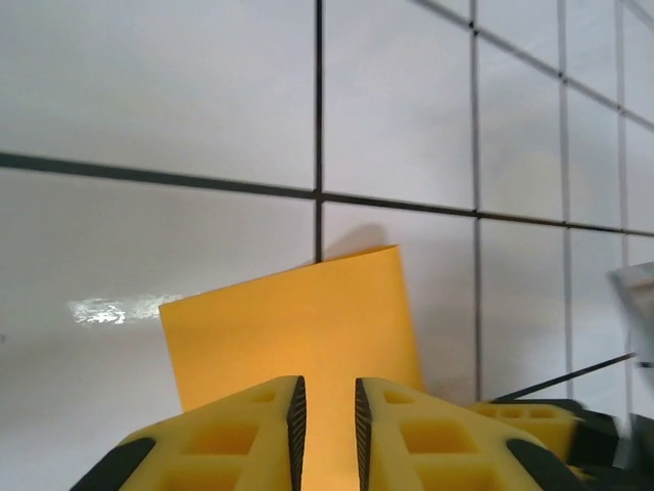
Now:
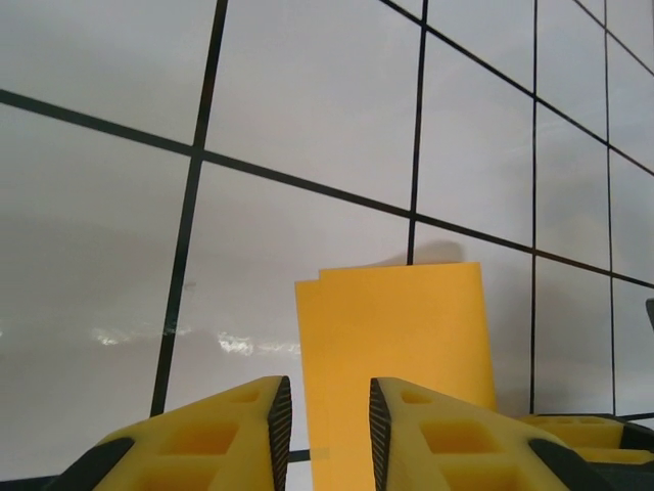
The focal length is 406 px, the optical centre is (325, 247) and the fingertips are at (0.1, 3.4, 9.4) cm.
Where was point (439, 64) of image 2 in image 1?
[347, 2]
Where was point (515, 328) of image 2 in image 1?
[454, 309]
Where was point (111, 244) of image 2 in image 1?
out of view
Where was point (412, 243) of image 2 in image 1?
[320, 234]
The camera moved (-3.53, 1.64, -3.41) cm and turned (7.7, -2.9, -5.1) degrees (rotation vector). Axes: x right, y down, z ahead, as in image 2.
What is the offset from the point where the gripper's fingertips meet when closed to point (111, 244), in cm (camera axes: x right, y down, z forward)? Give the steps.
In image 1: out of view, so can't triangulate
Depth ~ 11.9 cm
Right of the camera = (x - centre x) * depth / focal length = (111 - 325) * 11.9 / 406 = -6.3 cm
Down from the camera = (y - centre y) * depth / focal length = (244 - 247) * 11.9 / 406 = -0.1 cm
Offset = (right, down, depth) - fingertips = (-6.3, -0.1, 11.9) - (0.1, 3.4, 9.4) = (-6.4, -3.5, 2.5) cm
Would closing now pinch that exact spot? no
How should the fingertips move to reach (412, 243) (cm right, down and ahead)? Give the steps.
In image 1: (320, 234)
Lens distortion: small
With the camera's turn undone = (320, 234) rotated by (-7.7, 2.9, 5.1) degrees = (339, 289)
Parallax in x = 339 - 412 = -73 px
Pixels from centre = 339 - 325 = 14 px
Depth = (focal length * move right - pixels from centre * move ahead) / parallax = (406 * (-3.53) - 14 * (-3.41)) / (-73) = (-1433.18 - (-47.74)) / (-73) = -1385.44 / (-73) = 19.0 cm
Right of the camera = (x - centre x) * depth / focal length = (412 - 325) * 19.0 / 406 = 4.1 cm
Down from the camera = (y - centre y) * depth / focal length = (243 - 247) * 19.0 / 406 = -0.2 cm
Offset = (right, down, depth) - fingertips = (4.1, -0.2, 19.0) - (0.1, 3.4, 9.4) = (4.0, -3.6, 9.6) cm
Would closing now pinch that exact spot? no
